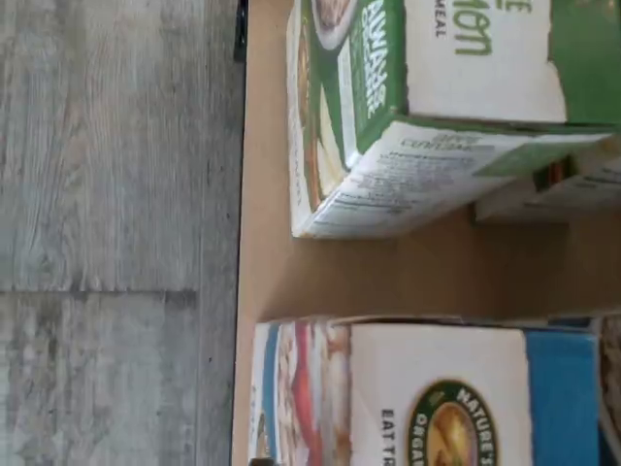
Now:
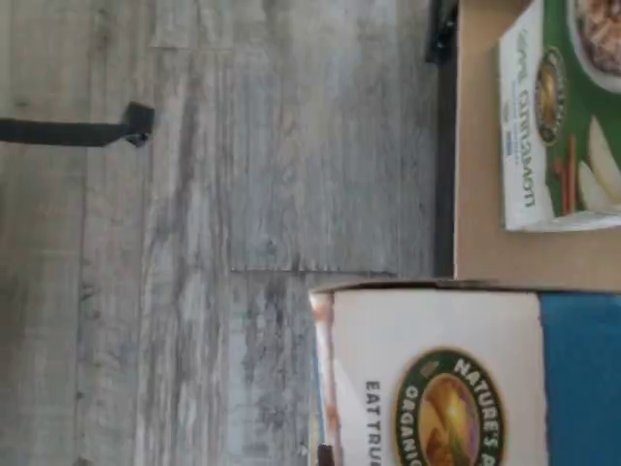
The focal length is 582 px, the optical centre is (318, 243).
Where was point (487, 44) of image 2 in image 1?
[278, 32]
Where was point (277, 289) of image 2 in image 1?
[52, 314]
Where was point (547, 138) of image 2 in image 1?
[303, 121]
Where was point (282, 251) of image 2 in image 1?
[60, 268]
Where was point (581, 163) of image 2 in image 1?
[317, 141]
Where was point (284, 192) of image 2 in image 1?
[66, 199]
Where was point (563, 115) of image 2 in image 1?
[308, 91]
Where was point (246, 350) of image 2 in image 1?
[9, 388]
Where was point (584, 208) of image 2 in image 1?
[323, 194]
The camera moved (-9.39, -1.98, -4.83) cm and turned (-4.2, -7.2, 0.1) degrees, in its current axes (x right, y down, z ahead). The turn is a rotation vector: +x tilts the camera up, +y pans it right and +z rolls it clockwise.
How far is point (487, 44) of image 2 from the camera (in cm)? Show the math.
Match in image 1: (278, 32)
Lens distortion: small
Without the rotation = (278, 32) rotated by (4.2, 7.2, -0.1) degrees = (351, -18)
Disparity in x = 351 - 487 = -136 px
Pixels from centre = 351 - 318 = 33 px
Depth = (focal length * move right - pixels from centre * move ahead) / disparity = (582 * (-9.39) - 33 * (-4.83)) / (-136) = (-5464.98 - (-159.39)) / (-136) = -5305.59 / (-136) = 39.0 cm
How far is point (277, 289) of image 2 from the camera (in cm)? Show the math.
Match in image 1: (52, 314)
Lens distortion: small
Without the rotation = (52, 314) rotated by (4.2, 7.2, -0.1) degrees = (137, 269)
Disparity in x = 137 - 277 = -140 px
Pixels from centre = 137 - 318 = -181 px
Depth = (focal length * move right - pixels from centre * move ahead) / disparity = (582 * (-9.39) - (-181) * (-4.83)) / (-140) = (-5464.98 - 874.23) / (-140) = -6339.21 / (-140) = 45.3 cm
